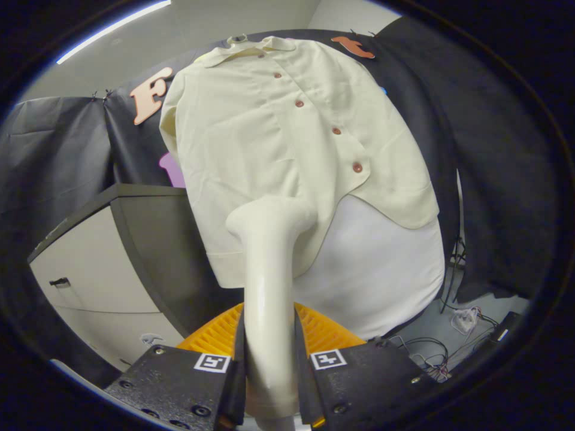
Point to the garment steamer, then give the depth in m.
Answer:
[270,281], 0.123 m

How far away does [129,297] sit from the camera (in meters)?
0.156

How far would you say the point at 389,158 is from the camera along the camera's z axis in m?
0.273

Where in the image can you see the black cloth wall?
(482, 150)

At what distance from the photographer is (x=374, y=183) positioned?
277 mm

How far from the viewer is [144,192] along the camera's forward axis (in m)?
0.190

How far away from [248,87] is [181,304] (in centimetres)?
41.1

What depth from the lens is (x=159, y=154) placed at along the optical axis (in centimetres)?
61.5

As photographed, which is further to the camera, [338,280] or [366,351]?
[338,280]

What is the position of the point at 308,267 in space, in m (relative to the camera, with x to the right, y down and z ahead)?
(0.032, 0.086, 0.276)

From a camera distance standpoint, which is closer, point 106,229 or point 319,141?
point 106,229

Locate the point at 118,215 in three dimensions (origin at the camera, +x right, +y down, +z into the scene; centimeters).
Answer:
(-17.0, -0.3, 14.4)

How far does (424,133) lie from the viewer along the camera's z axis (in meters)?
0.583

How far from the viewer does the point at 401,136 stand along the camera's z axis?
0.879 feet

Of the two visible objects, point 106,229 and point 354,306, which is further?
point 354,306

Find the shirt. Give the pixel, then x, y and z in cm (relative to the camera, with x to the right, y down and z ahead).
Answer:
[290,131], at (0.7, -15.0, 28.1)

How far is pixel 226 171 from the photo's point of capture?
0.275 meters

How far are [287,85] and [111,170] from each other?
2.497ft

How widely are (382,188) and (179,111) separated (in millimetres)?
385

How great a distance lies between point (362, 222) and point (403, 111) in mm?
709
